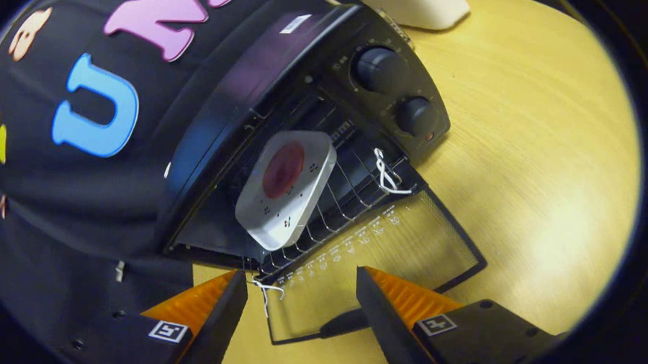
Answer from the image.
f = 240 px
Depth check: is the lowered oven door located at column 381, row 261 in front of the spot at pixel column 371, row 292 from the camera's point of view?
No.
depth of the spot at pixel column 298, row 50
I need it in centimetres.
Around 12.6 cm.
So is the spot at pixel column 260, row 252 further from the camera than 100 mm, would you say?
Yes.
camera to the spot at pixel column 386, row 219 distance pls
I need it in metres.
Around 0.267 m.
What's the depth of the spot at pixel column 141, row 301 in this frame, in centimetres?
Around 57.8 cm.
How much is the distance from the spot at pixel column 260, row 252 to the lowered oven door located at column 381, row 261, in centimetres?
Around 17.0 cm.
